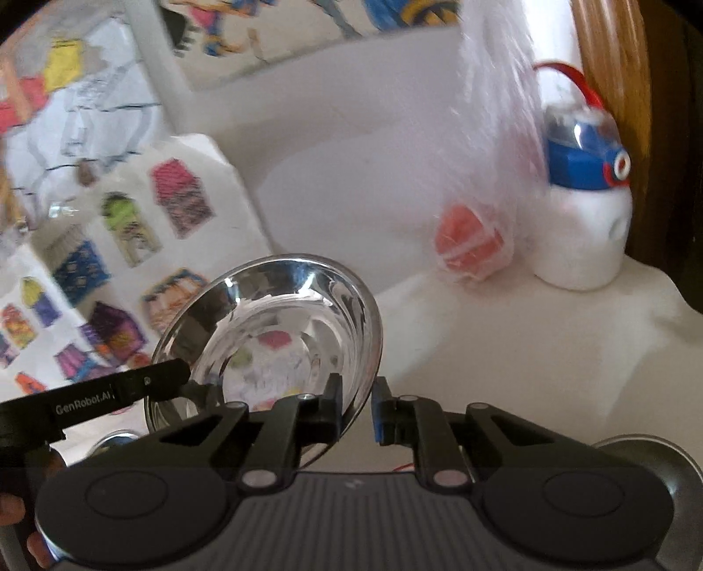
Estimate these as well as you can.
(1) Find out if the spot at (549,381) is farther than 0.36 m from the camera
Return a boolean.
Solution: False
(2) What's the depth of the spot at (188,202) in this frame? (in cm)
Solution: Approx. 22.8 cm
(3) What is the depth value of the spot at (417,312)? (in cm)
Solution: Approx. 30.7 cm
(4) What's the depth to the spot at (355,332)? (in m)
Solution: Approx. 0.180 m
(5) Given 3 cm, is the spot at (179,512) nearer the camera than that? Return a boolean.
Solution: False
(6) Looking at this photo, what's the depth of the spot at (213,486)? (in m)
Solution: Approx. 0.050 m
